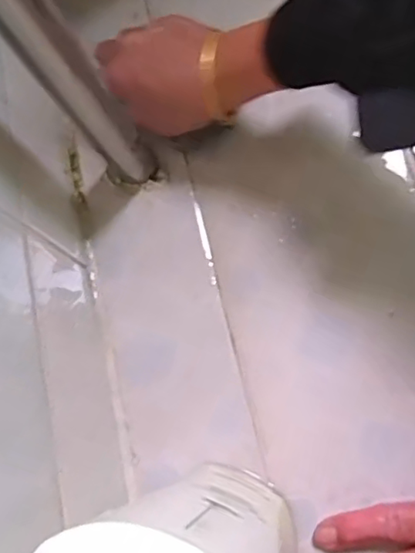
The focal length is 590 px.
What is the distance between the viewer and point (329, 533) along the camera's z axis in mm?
364

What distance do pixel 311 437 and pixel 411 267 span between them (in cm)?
13.4

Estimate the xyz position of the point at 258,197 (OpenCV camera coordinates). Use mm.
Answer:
(39, -60, 434)

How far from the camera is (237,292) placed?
42.0cm

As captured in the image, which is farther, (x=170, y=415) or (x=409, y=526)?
(x=170, y=415)

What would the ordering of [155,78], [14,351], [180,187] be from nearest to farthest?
[14,351] → [155,78] → [180,187]

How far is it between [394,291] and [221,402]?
140mm

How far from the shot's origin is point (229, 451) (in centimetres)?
39.3

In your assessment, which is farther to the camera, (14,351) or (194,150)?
(194,150)

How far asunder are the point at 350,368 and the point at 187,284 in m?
0.13

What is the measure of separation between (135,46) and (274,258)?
178 mm

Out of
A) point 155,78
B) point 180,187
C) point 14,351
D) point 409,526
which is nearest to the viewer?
point 14,351

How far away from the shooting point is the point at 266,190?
0.44 meters

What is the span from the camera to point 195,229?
1.426 feet

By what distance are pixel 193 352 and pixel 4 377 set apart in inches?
6.50

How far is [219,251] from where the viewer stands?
42.8cm

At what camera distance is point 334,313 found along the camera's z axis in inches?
16.05

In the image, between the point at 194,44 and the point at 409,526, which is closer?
the point at 409,526

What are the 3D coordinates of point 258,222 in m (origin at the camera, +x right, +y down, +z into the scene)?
(0.038, -0.041, 0.427)

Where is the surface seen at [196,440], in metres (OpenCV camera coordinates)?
(-0.005, 0.103, 0.399)

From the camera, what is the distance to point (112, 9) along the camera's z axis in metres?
0.50

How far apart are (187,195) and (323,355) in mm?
153

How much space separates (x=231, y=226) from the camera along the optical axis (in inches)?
16.91
